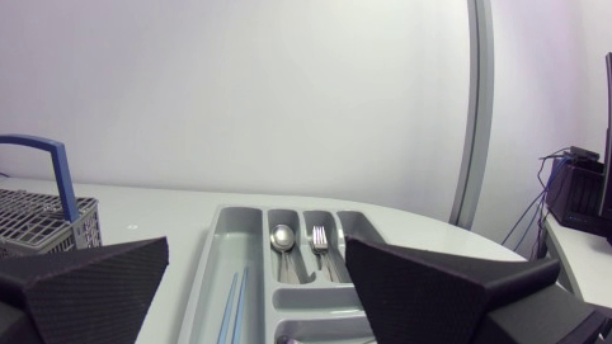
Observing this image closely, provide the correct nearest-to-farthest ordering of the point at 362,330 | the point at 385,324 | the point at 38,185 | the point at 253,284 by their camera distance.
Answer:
the point at 385,324 < the point at 362,330 < the point at 253,284 < the point at 38,185

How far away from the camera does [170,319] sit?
283 mm

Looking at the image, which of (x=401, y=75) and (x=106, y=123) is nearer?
(x=106, y=123)

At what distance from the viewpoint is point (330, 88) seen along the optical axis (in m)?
0.78

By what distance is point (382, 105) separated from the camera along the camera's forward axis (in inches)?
32.35

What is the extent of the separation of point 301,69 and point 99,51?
23.39 inches

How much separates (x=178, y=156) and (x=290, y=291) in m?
0.58

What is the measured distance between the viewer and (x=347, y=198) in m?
0.87

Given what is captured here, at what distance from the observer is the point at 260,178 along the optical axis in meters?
0.81

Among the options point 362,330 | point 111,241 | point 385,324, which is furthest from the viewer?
point 111,241

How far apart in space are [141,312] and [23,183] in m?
1.00

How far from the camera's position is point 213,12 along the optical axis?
0.67m

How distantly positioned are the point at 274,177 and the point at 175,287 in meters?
0.50

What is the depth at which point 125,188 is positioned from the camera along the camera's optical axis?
705 mm

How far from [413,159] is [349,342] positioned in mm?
702

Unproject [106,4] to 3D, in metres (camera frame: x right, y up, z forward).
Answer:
(-0.563, 0.503, 0.589)

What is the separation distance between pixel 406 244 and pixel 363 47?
54.5 cm

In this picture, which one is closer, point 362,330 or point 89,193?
point 362,330

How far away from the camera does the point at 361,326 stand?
0.28 meters

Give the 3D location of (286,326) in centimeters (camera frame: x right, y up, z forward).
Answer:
(-1.5, -16.0, 26.8)

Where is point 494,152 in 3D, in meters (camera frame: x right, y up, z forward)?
(0.710, 0.068, 0.911)

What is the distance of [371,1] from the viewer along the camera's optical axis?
739 millimetres
